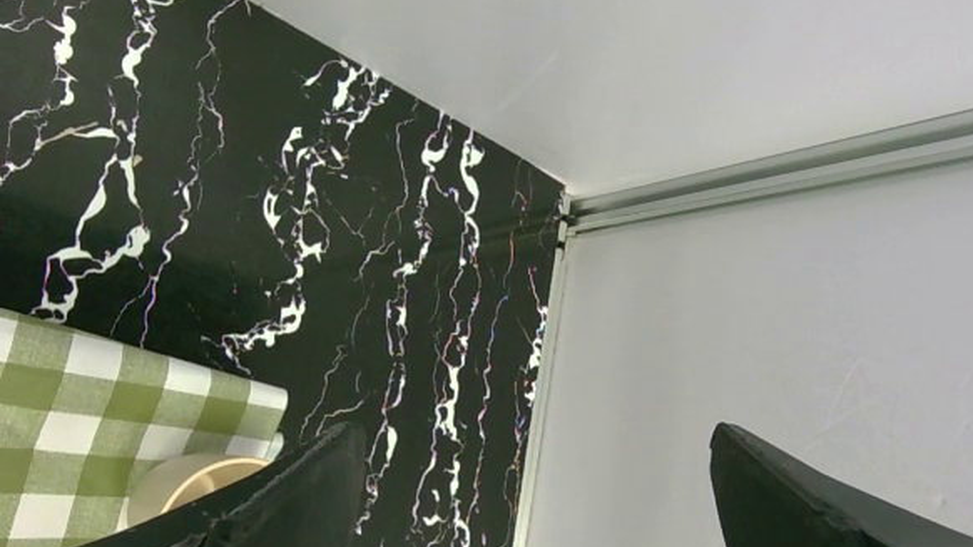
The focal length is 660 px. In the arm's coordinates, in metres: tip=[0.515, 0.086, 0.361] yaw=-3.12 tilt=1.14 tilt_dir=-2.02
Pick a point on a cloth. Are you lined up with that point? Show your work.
Cloth: pixel (94, 408)
Going straight down, the gripper lands at: (148, 414)
Offset right in the image ≈ -0.027 m
Offset up in the image ≈ 0.004 m
Image right, in the arm's axes = (cos(yaw), sin(yaw)) = (cos(-3.12), sin(-3.12)) = (-1.000, -0.022)
Image up, in the arm's axes = (-sin(yaw), cos(yaw)) = (0.022, -1.000)
Move = offset right · image right + offset up · image up = -0.027 · (-1.000, -0.022) + 0.004 · (0.022, -1.000) = (0.027, -0.003) m
Target = tip + move = (0.515, 0.086) + (0.027, -0.003) = (0.542, 0.083) m
Length of the move = √(0.027² + (-0.003)²) = 0.027 m
Lined up (within 0.02 m)? 0.027 ≥ 0.02, so no
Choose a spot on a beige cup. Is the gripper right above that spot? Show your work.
Beige cup: pixel (184, 479)
Going straight down, the gripper lands at: (148, 414)
Offset right in the image ≈ -0.003 m
Offset up in the image ≈ -0.030 m
Image right, in the arm's axes = (cos(yaw), sin(yaw)) = (cos(-3.12), sin(-3.12)) = (-1.000, -0.022)
Image up, in the arm's axes = (-sin(yaw), cos(yaw)) = (0.022, -1.000)
Move = offset right · image right + offset up · image up = -0.003 · (-1.000, -0.022) + (-0.030) · (0.022, -1.000) = (0.002, 0.030) m
Target = tip + move = (0.515, 0.086) + (0.002, 0.030) = (0.517, 0.116) m
Length of the move = √(0.002² + 0.030²) = 0.030 m
Lined up (within 0.02 m)? 0.030 ≥ 0.02, so no
